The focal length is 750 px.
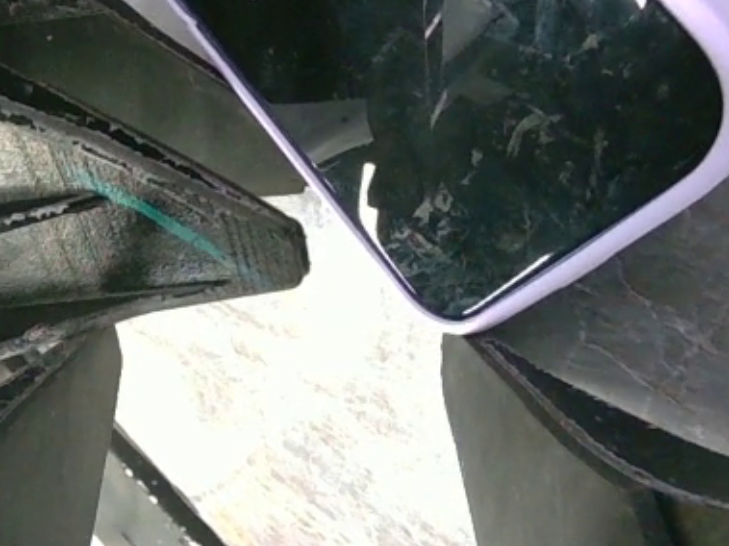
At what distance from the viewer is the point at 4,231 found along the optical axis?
4.64 inches

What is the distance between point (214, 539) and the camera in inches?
12.52

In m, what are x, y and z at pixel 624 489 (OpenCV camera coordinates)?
(0.024, 0.020, 0.075)

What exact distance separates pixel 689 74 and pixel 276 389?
0.510 feet

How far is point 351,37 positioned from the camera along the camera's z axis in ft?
0.40

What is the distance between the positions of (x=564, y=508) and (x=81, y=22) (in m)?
0.12

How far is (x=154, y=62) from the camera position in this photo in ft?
0.47

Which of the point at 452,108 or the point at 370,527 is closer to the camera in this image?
the point at 452,108

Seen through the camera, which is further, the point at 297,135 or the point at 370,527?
the point at 370,527

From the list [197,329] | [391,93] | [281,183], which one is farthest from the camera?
[197,329]

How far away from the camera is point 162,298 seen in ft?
0.42

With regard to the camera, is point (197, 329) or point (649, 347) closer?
point (649, 347)

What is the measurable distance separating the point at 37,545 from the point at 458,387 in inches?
3.01

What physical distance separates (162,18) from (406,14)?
0.286 ft

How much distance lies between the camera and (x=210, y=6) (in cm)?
14.1

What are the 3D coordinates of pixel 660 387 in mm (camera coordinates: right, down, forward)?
(48, 18, 128)

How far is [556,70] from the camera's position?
100 mm

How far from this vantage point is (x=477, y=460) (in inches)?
5.05

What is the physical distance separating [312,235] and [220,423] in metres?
0.11

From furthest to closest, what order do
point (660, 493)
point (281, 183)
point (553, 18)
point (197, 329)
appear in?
point (197, 329) > point (281, 183) > point (553, 18) > point (660, 493)

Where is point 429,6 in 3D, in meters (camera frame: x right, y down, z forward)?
(0.009, -0.039, 0.108)

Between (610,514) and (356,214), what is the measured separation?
2.95 inches

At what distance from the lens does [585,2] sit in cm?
9.2
